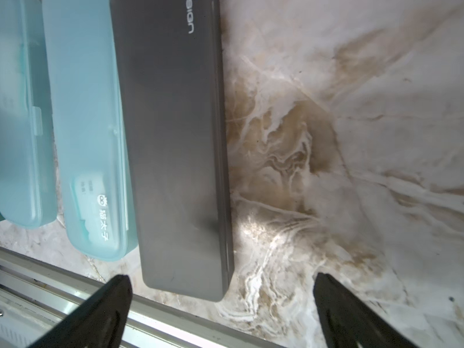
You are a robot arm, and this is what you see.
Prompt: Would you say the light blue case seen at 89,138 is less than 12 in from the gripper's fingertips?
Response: yes

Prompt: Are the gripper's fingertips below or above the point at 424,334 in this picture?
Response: In the picture, the gripper's fingertips are above the point at 424,334.

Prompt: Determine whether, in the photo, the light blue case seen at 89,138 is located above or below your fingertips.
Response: In the photo, the light blue case seen at 89,138 is above the fingertips.

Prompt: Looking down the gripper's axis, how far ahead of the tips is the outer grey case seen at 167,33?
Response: 7.7 cm in the pointing direction.

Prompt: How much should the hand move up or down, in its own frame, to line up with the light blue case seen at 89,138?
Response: Move the gripper 4.0 cm up.

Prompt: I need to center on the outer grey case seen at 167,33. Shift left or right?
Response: Left for the outer grey case seen at 167,33.

